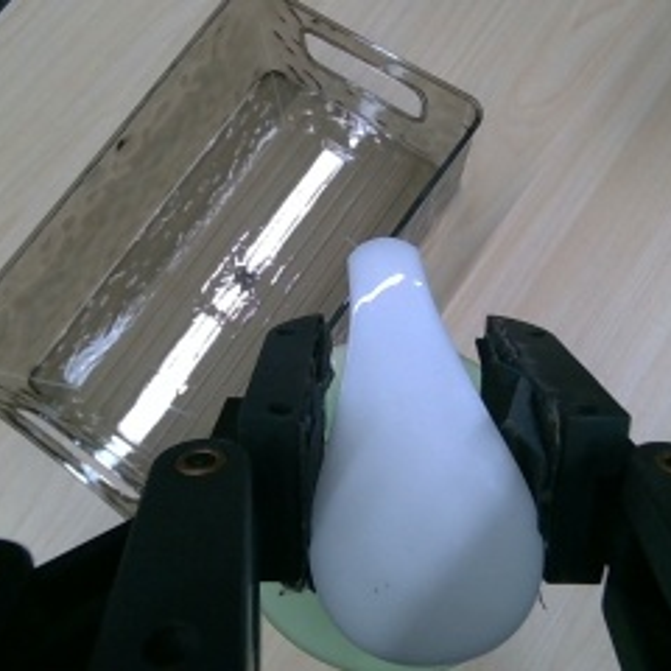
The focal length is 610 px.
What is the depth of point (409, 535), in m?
0.079
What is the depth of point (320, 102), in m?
0.393
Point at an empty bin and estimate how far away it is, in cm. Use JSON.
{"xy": [222, 267], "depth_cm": 37.2}
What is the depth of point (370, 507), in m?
0.082
